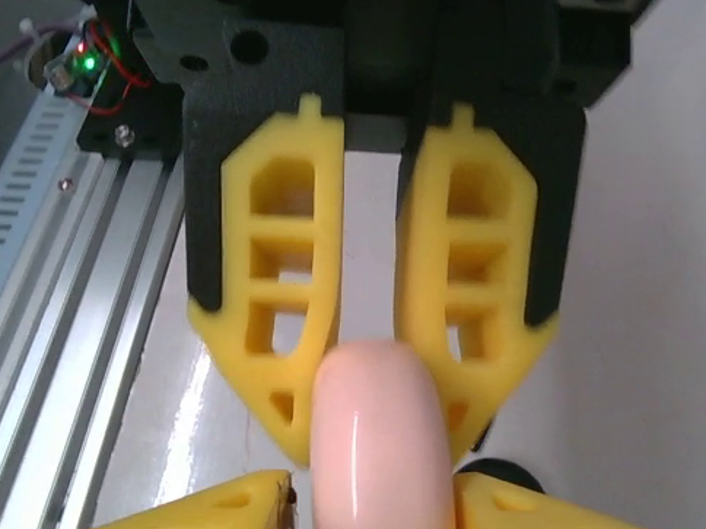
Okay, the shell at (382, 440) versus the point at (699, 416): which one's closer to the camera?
shell at (382, 440)
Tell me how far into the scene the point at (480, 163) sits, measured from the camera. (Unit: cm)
10
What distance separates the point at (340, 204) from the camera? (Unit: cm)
10
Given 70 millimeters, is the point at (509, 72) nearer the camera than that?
no
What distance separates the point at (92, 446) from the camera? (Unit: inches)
11
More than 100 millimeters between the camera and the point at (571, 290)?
yes
